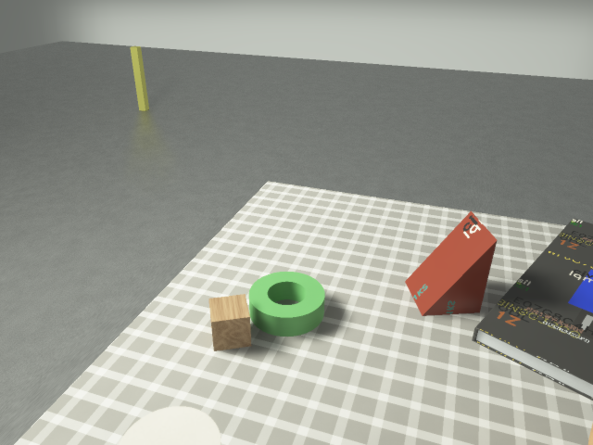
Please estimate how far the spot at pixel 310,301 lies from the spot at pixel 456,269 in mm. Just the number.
122

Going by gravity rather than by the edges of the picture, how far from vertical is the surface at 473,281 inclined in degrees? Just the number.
0

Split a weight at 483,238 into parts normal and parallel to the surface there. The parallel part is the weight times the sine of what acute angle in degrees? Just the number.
55

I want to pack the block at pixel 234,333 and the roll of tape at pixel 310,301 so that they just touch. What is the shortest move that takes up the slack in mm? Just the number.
4

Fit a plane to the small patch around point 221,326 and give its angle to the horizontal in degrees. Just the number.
90

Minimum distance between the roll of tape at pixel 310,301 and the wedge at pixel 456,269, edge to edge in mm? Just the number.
80

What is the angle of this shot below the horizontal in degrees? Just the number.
29

